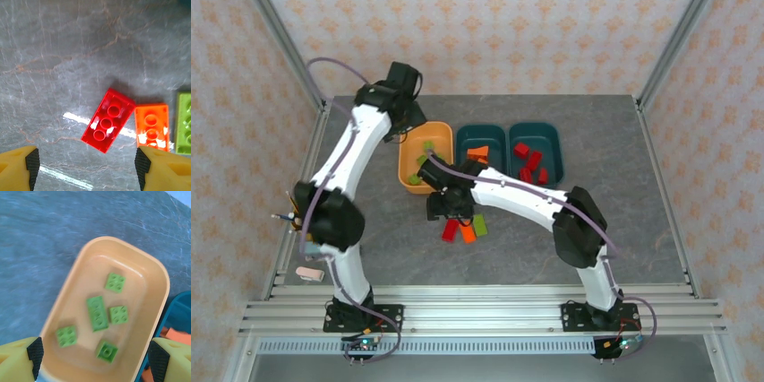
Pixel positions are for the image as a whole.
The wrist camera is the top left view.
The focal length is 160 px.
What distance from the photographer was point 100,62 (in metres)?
0.17

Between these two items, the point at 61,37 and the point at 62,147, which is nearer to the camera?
the point at 61,37

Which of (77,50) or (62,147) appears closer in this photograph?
(77,50)

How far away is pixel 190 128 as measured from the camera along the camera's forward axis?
0.16 m

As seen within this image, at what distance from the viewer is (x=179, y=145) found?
16.6cm

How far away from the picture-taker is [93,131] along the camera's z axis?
16.9cm

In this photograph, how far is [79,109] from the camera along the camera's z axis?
0.19 metres

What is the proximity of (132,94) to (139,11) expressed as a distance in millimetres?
83

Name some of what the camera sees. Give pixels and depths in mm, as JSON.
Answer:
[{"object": "orange brick", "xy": [152, 126], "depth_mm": 166}, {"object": "red brick", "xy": [108, 120], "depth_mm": 165}, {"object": "grey veined table", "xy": [37, 59], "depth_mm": 183}]

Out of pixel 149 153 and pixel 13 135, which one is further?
pixel 13 135

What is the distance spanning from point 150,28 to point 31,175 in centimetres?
15.7

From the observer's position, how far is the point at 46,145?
211 millimetres

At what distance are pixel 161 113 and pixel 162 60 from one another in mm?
53

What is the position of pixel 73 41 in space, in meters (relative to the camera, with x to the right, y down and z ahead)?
(-0.024, -0.059, 0.170)

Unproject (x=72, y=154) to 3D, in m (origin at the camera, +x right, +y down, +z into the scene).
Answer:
(-0.031, 0.078, 0.206)

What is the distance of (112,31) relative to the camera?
0.16 meters

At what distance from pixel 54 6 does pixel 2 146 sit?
8.29 inches

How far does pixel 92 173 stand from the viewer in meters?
0.21
